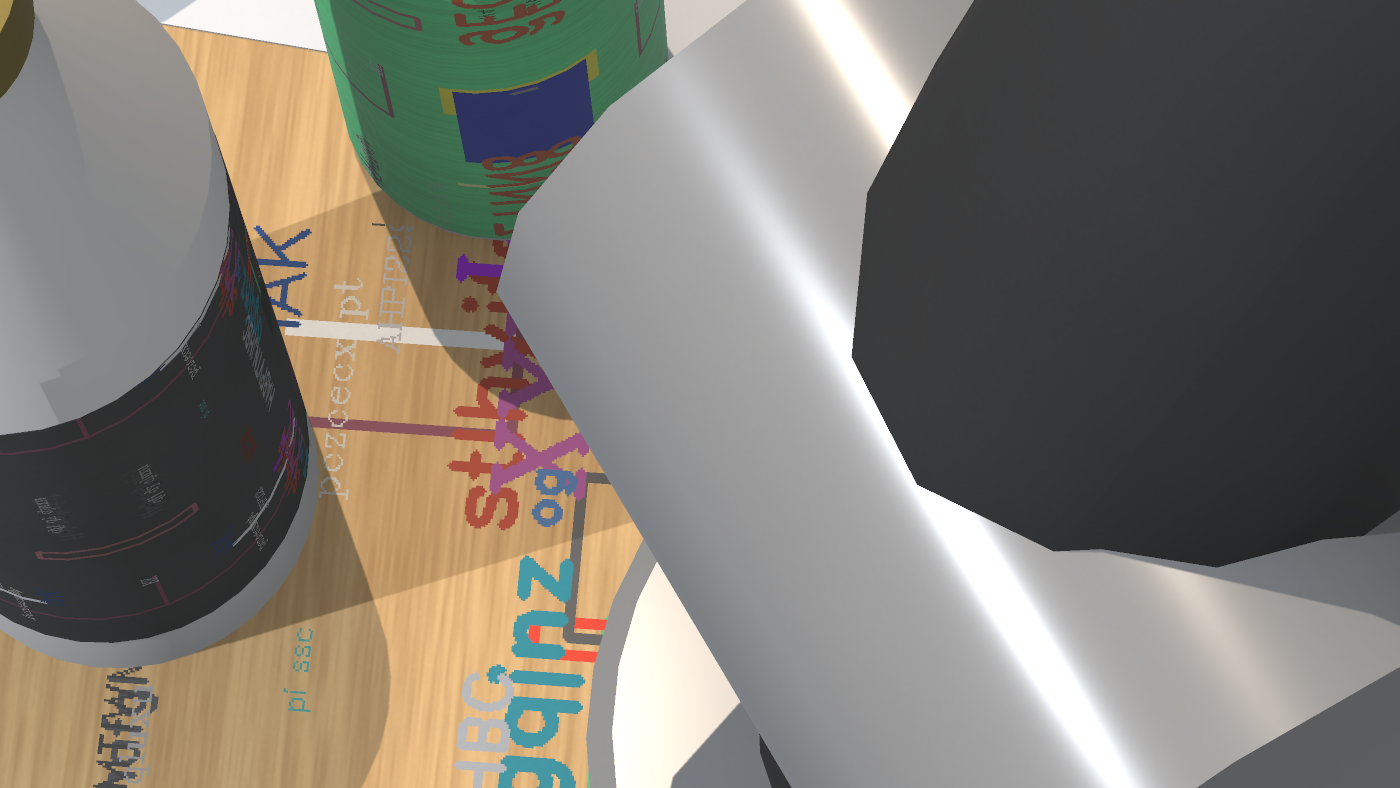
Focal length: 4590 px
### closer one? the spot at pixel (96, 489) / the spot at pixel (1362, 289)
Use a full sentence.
In this photo, of the spot at pixel (96, 489) and the spot at pixel (1362, 289), the one closer to the camera is the spot at pixel (1362, 289).

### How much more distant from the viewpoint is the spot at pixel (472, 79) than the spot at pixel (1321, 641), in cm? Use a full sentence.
Along the optical axis, the spot at pixel (472, 79) is offset behind the spot at pixel (1321, 641) by 17.8 cm.

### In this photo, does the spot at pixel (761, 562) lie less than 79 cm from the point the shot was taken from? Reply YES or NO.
YES.

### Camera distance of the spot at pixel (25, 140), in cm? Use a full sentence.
From the lens, the spot at pixel (25, 140) is about 56.3 cm away.

